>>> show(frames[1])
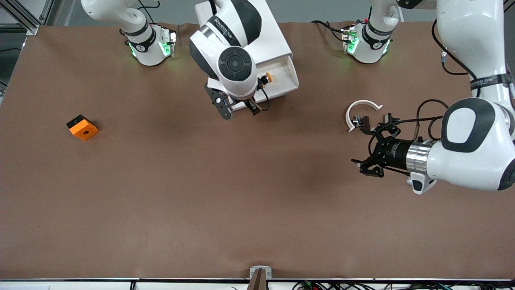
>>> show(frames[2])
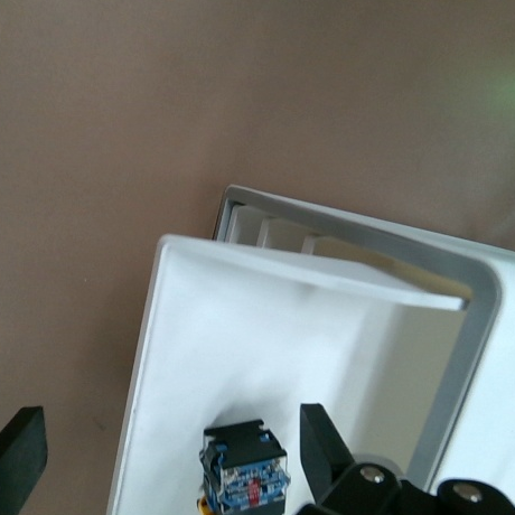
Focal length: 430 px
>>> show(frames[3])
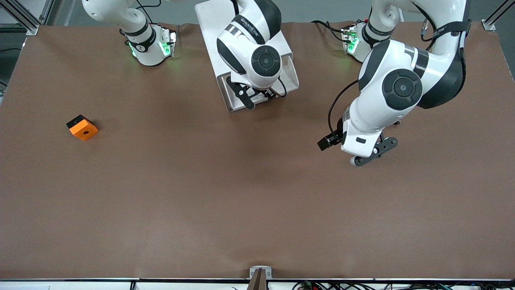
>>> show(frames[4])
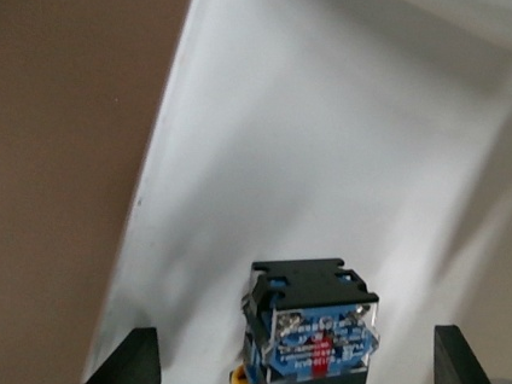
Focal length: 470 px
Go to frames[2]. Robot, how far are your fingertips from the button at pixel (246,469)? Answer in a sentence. It's 6.2 centimeters.
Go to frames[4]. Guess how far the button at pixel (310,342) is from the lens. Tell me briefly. 13.7 centimeters.
